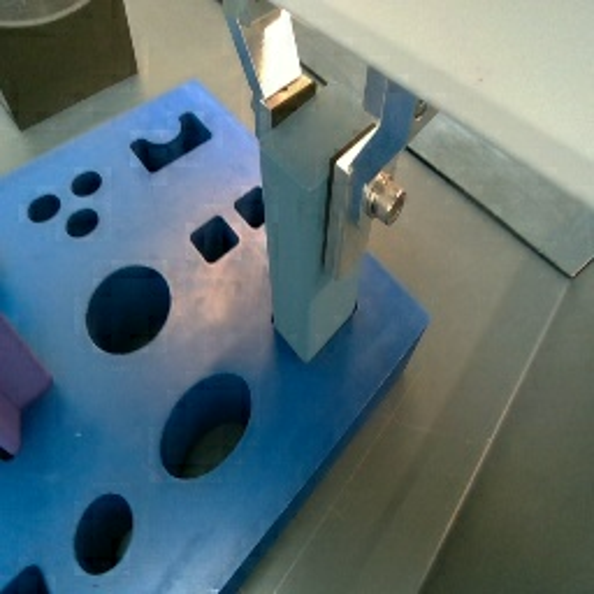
* **measured depth of the spot at (70, 402):** 17 centimetres.
* **the spot at (124, 342) behind the spot at (100, 437) (depth):** 7 centimetres.
* **the spot at (100, 437)–the spot at (70, 402) distance:** 2 centimetres.
* **farther object (the spot at (19, 82) | the spot at (29, 353)):** The spot at (19, 82).
* **greater camera distance (the spot at (567, 302), the spot at (381, 439)):** The spot at (567, 302).
* **true distance the spot at (19, 82) to the spot at (29, 353):** 25 centimetres.
* **d(the spot at (381, 439), the spot at (124, 342)):** 17 centimetres.
